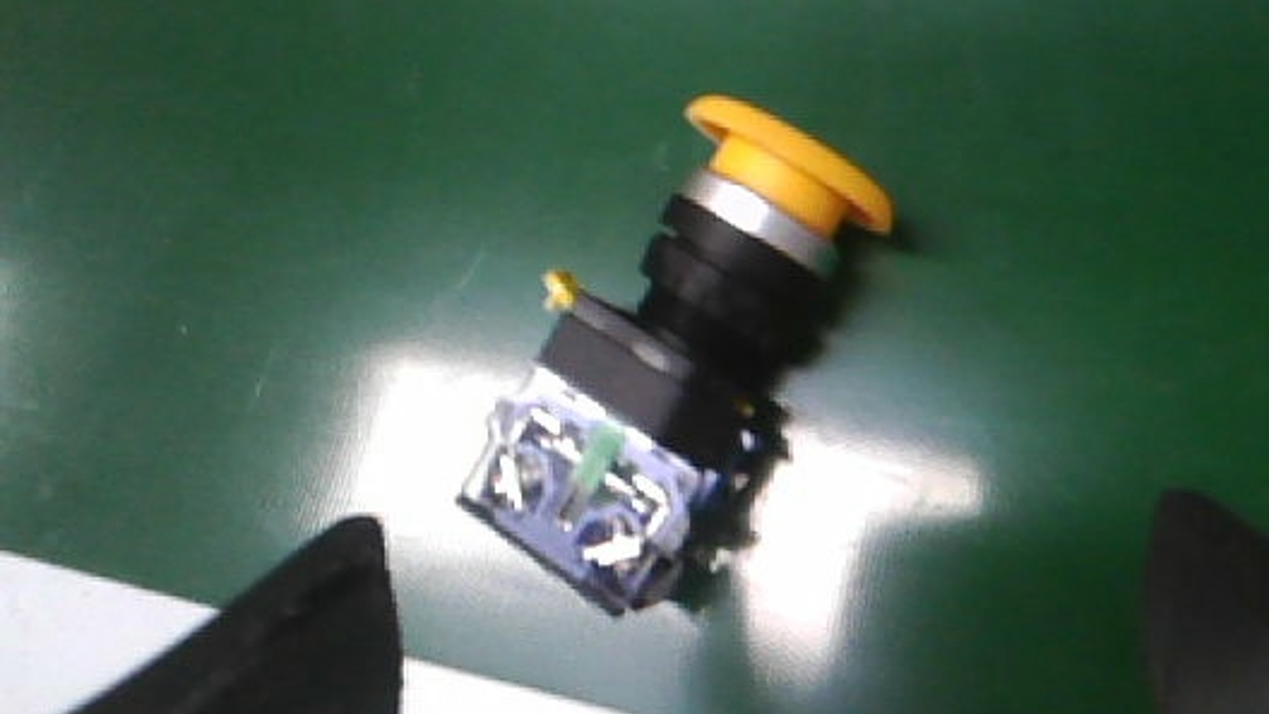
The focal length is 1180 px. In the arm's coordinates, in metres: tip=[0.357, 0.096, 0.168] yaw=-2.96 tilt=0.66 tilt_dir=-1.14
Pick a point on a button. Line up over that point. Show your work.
Button: pixel (686, 359)
Where the gripper would land: (889, 603)
Error right in the image ≈ -0.025 m
Error up in the image ≈ 0.035 m
Image right, in the arm's axes = (cos(yaw), sin(yaw)) = (cos(-2.96), sin(-2.96)) = (-0.984, -0.181)
Image up, in the arm's axes = (-sin(yaw), cos(yaw)) = (0.181, -0.984)
Move = error right × image right + error up × image up = -0.025 × (-0.984, -0.181) + 0.035 × (0.181, -0.984) = (0.031, -0.030) m
Goal = tip + move = (0.357, 0.096) + (0.031, -0.030) = (0.388, 0.066) m
Length of the move = √(0.031² + (-0.030)²) = 0.043 m
Lined up already (within 0.02 m)? 0.043 ≥ 0.02, so no
